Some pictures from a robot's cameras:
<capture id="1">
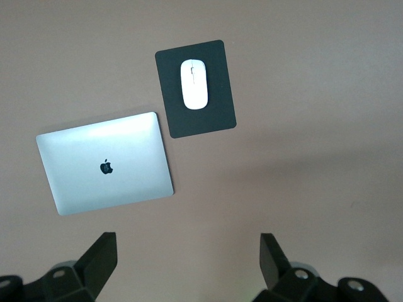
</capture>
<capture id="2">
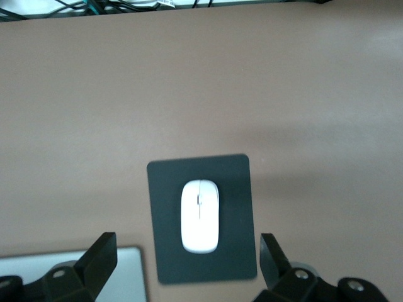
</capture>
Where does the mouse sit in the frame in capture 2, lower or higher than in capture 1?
lower

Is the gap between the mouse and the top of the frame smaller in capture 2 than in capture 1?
no

